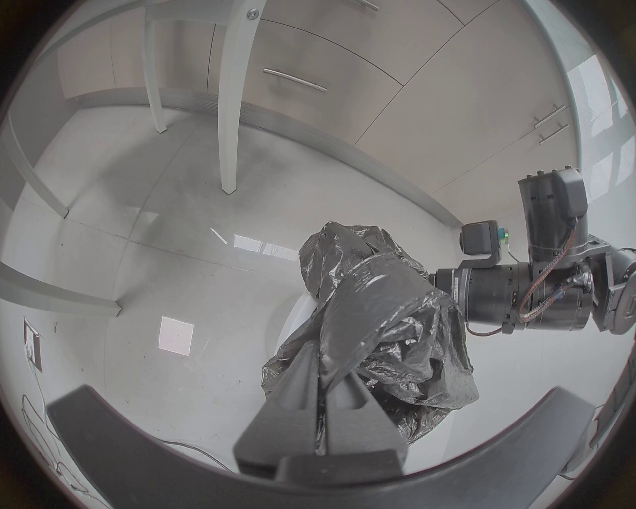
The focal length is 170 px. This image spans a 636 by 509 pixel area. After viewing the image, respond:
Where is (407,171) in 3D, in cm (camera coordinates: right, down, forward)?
(30.9, -28.6, 51.5)

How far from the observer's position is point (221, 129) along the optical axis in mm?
220

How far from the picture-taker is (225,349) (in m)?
0.281

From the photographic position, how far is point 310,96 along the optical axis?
33.1 cm

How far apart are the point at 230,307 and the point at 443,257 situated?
35.25 inches

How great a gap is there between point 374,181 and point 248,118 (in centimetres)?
51.2

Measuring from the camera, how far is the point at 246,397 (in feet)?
0.871

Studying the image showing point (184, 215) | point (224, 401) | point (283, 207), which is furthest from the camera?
point (283, 207)

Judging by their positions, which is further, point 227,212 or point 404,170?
point 404,170

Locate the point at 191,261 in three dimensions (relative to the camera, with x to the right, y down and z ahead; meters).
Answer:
(-0.259, 0.015, 0.303)

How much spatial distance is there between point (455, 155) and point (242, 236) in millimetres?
663

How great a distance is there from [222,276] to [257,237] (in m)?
0.116

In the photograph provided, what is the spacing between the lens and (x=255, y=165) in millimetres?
428

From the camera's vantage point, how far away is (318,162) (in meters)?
0.532

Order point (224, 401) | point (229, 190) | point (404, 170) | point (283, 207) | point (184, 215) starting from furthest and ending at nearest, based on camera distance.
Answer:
point (404, 170)
point (283, 207)
point (229, 190)
point (184, 215)
point (224, 401)

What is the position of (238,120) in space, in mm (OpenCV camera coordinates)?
(-128, -215, 215)

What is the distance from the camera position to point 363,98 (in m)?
0.321

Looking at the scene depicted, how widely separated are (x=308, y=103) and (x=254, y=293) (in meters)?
0.480

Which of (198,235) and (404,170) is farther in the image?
(404,170)

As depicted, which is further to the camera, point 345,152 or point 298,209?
point 345,152

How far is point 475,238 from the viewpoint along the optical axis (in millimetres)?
126

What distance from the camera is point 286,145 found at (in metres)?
0.497

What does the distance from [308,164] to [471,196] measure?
2.188 feet
